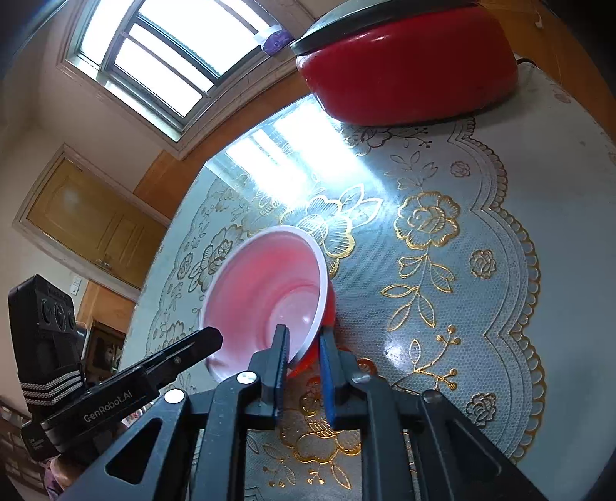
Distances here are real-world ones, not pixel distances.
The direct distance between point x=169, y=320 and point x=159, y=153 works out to 183.9 cm.
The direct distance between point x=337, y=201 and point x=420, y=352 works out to 16.9 cm.
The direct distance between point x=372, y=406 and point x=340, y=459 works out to 10.7 cm.
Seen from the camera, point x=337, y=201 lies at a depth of 23.9 cm.
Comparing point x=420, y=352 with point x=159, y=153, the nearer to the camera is point x=420, y=352.
